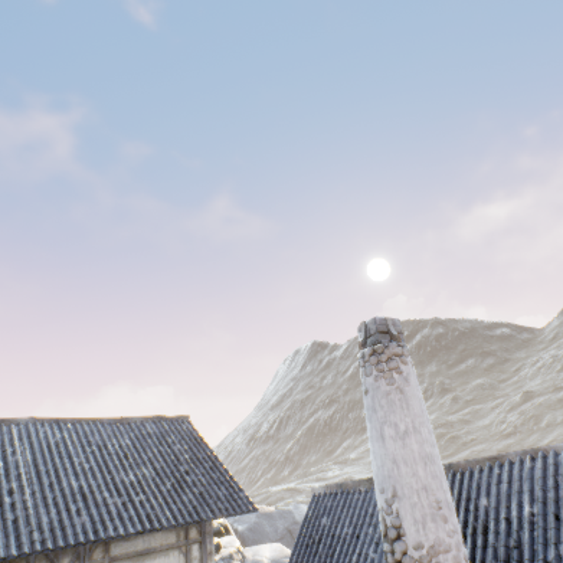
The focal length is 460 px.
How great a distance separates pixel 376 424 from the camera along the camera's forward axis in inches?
228

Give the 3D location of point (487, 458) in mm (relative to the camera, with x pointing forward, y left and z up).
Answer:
(7595, -3621, -3124)

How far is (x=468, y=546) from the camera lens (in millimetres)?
6695

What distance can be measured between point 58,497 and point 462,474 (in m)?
8.34

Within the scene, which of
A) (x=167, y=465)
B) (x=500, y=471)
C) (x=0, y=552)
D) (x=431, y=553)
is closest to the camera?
(x=431, y=553)

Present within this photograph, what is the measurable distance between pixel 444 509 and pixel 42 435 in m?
10.7

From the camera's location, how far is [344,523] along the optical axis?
9.26 meters

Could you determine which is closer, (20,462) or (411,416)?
(411,416)

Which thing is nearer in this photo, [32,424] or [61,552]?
[61,552]

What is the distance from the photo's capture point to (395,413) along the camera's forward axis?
224 inches

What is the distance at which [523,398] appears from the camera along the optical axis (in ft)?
213

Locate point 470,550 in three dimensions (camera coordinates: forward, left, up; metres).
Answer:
(6.62, -2.90, -4.13)

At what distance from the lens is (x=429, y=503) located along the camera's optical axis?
204 inches

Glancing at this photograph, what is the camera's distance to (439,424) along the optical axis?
6938 cm

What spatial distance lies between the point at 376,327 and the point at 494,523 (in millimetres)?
3624

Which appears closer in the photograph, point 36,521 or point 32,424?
point 36,521

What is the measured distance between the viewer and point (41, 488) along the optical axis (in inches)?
408

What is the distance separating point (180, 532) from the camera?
10.9 metres

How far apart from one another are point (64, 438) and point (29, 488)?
2.11 m

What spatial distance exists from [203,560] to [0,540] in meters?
4.33

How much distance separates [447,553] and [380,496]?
95 centimetres

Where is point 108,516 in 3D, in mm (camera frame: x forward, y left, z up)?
(10059, 3594, -5063)

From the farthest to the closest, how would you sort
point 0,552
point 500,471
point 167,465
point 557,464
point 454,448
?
point 454,448
point 167,465
point 0,552
point 500,471
point 557,464
